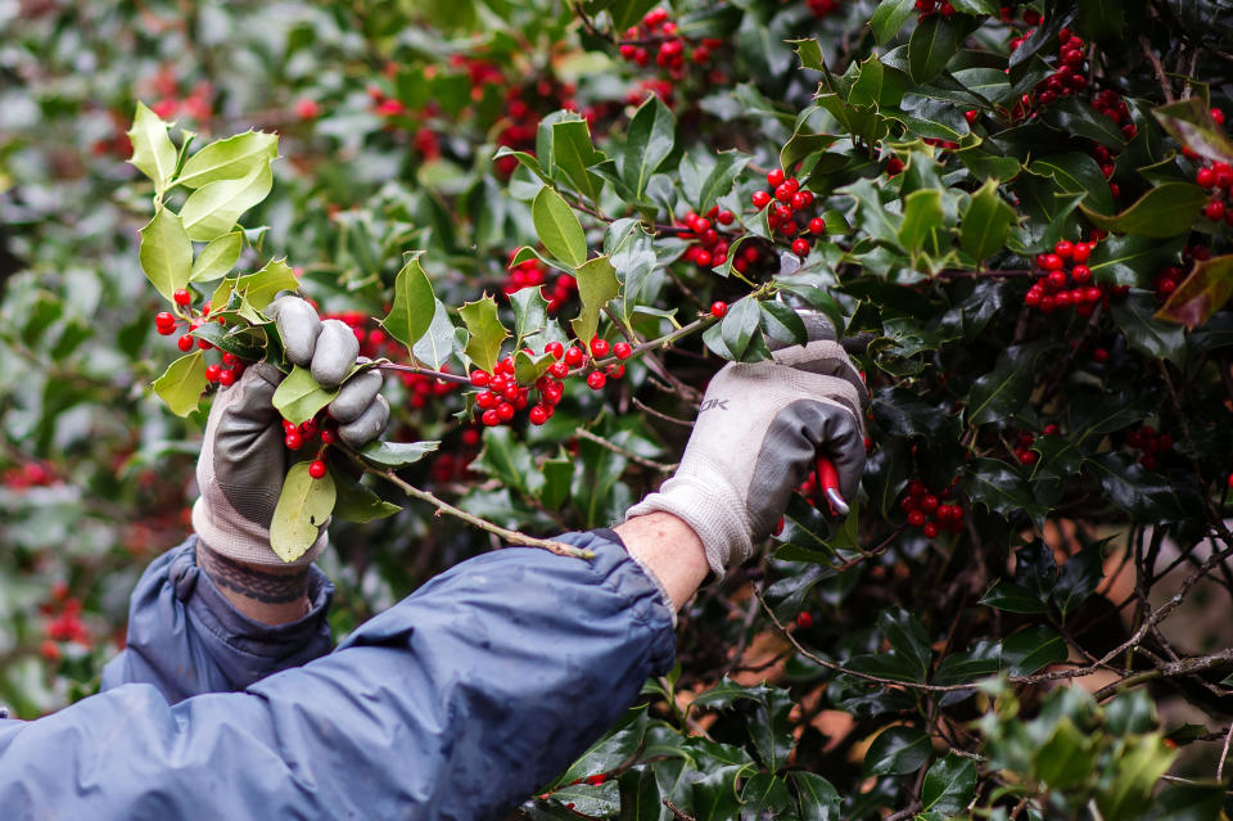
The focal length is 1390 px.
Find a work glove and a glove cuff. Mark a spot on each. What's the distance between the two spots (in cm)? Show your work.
Work glove: at (260, 434), depth ≈ 87.0 cm
Glove cuff: at (243, 536), depth ≈ 92.8 cm
Offset in the image plane ≈ 7.3 cm
Depth offset = 92.8 - 87.0 = 5.8 cm
Total distance = √(offset in the image plane² + depth offset²) = √(7.3² + 5.8²) = 9.3 cm
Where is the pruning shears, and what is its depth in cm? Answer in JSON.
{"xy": [820, 460], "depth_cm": 84.7}
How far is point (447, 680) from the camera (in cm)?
74.1
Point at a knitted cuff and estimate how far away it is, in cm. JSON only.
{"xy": [704, 517], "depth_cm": 81.7}
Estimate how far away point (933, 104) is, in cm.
81.6
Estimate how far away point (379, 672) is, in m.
0.754
